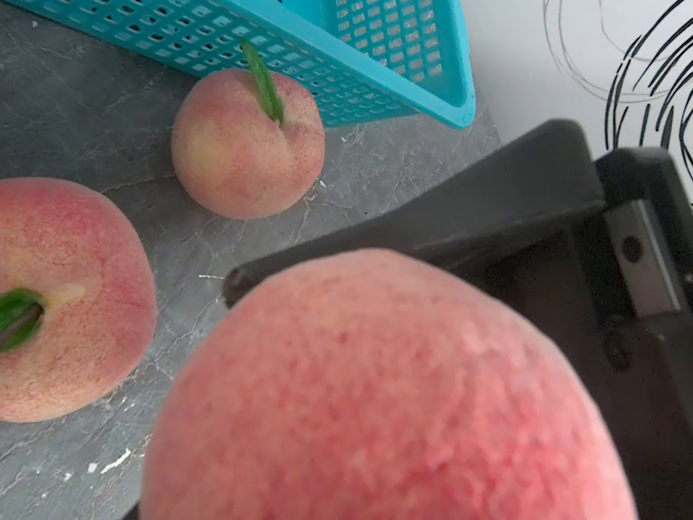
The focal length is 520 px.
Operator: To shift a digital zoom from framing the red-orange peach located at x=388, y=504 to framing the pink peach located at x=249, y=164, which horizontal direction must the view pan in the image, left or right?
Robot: Left.
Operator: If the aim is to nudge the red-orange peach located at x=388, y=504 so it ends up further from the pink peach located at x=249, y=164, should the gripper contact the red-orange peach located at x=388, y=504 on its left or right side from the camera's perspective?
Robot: Left.
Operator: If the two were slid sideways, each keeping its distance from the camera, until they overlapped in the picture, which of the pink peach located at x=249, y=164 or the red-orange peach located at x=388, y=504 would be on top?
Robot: The red-orange peach.
